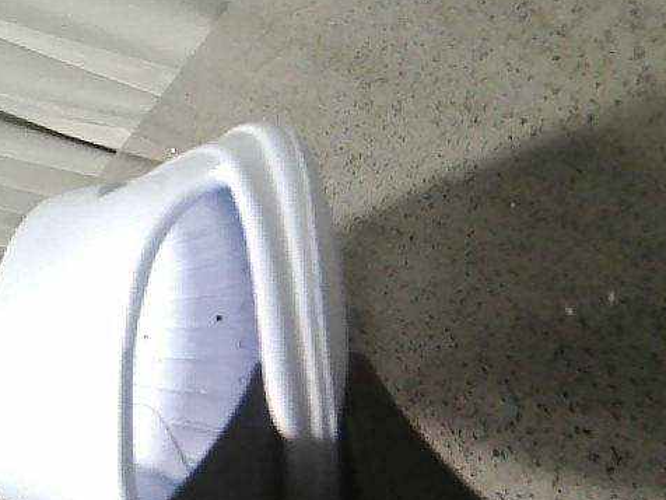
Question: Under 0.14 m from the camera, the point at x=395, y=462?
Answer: Yep

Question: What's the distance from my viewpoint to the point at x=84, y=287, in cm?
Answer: 12.9

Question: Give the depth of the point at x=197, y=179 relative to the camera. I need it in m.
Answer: 0.119

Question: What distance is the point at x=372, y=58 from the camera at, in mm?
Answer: 374

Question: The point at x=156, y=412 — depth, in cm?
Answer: 17.2

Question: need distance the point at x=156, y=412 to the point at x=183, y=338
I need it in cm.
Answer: 1.9

